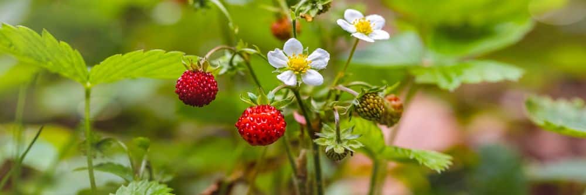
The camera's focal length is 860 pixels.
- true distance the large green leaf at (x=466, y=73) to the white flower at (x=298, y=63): 8 cm.
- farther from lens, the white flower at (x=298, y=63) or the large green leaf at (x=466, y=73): The large green leaf.
